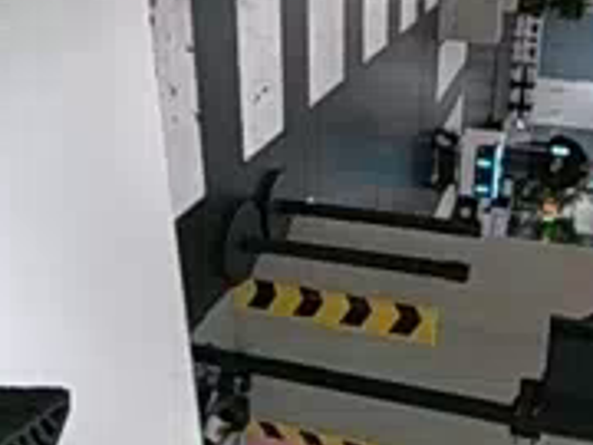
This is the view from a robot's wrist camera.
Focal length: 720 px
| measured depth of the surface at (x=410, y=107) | 220.9 in |
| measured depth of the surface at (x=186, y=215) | 94.0 in |
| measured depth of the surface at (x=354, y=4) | 150.5 in |
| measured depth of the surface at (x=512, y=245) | 122.5 in |
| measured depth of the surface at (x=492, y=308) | 105.8 in |
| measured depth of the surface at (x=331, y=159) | 151.1 in |
